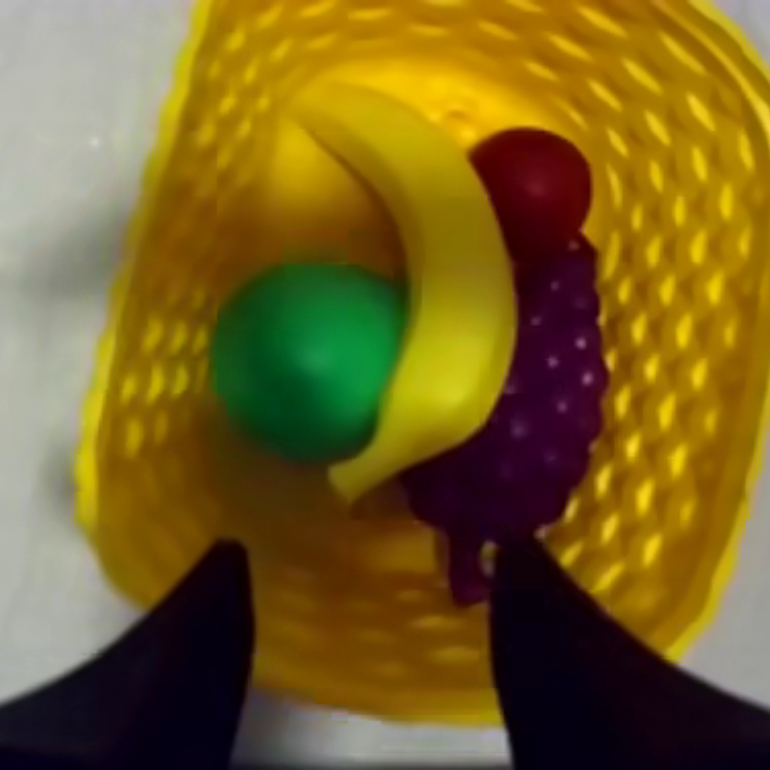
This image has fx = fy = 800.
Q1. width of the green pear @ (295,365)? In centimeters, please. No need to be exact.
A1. roughly 6 centimeters

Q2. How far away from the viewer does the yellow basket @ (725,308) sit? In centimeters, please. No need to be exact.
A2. roughly 24 centimeters

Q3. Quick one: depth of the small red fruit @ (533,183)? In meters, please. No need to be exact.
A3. roughly 0.25 meters

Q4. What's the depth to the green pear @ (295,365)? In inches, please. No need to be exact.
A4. roughly 9 inches

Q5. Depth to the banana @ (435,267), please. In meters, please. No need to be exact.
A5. roughly 0.23 meters

